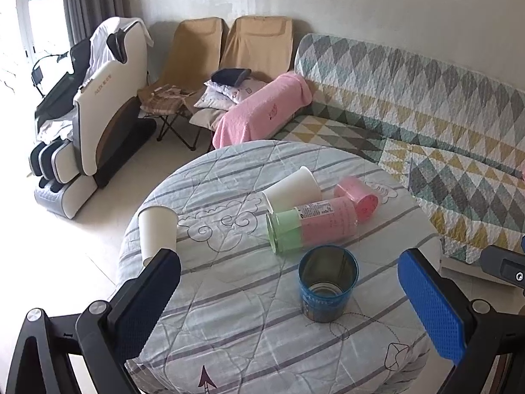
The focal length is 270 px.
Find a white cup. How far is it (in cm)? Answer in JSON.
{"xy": [298, 189], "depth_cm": 44.4}
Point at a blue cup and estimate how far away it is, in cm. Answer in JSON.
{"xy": [327, 272], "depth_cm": 32.6}
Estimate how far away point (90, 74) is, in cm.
160.2
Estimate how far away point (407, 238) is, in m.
0.418
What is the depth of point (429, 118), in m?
1.207
